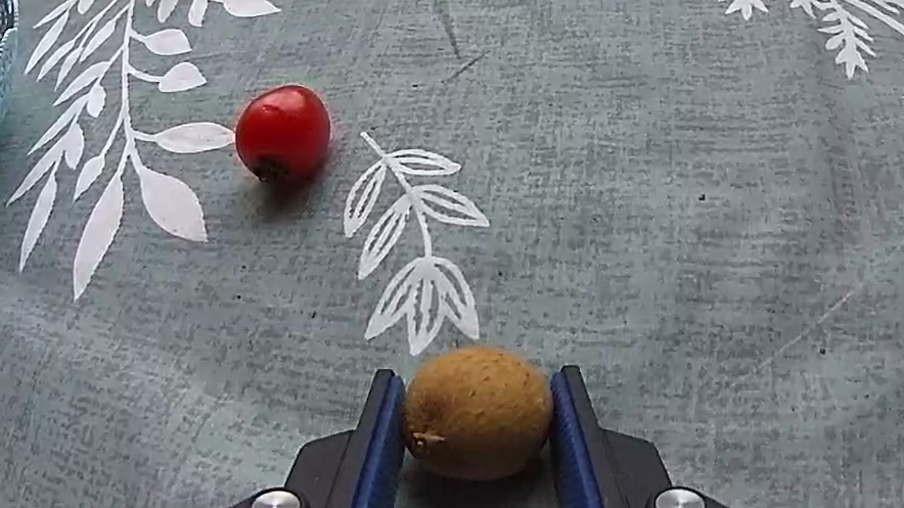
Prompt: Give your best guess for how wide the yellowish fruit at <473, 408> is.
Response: About 2.7 cm.

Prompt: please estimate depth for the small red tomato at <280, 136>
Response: It's roughly 17.1 cm from the lens.

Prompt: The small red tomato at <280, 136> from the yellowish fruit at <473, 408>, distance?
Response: I'd say 10.1 cm.

